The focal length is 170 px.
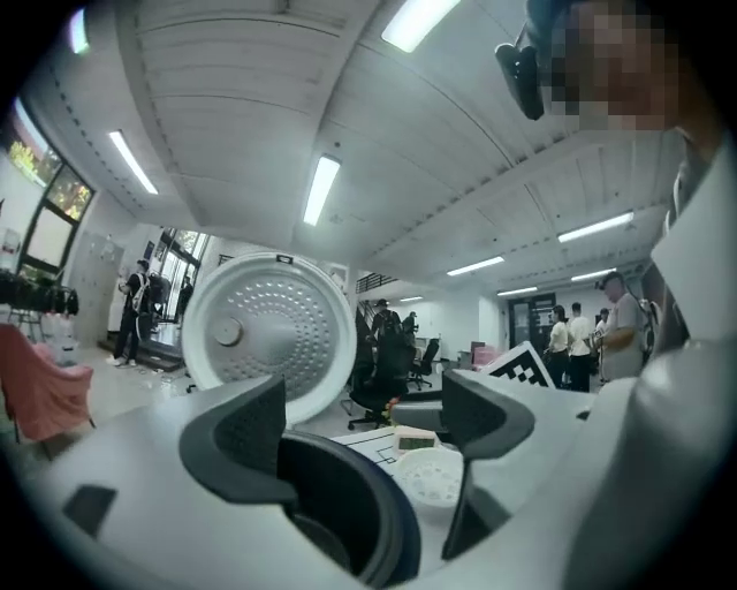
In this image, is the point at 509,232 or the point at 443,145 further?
the point at 509,232

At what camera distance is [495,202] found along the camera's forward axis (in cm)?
184.0

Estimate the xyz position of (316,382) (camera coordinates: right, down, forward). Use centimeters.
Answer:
(-8.0, 14.7, 25.4)

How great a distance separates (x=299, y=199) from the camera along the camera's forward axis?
2.140m

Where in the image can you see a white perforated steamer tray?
[428, 474]

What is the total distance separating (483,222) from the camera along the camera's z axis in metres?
2.314

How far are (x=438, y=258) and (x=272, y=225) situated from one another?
3.525 meters

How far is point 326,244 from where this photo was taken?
3.649 m

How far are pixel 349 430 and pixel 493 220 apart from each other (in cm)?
346.3

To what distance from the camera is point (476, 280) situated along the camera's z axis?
4.715 meters

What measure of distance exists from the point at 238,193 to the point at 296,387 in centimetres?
296.2

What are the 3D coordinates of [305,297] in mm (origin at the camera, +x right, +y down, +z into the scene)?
(-101, 11, 280)

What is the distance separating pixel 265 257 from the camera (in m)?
0.251

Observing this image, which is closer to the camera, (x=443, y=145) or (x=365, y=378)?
(x=443, y=145)

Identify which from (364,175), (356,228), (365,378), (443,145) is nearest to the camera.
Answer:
(443,145)

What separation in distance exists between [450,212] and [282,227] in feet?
9.340

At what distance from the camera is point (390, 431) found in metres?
0.536

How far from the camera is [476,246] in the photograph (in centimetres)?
297.9
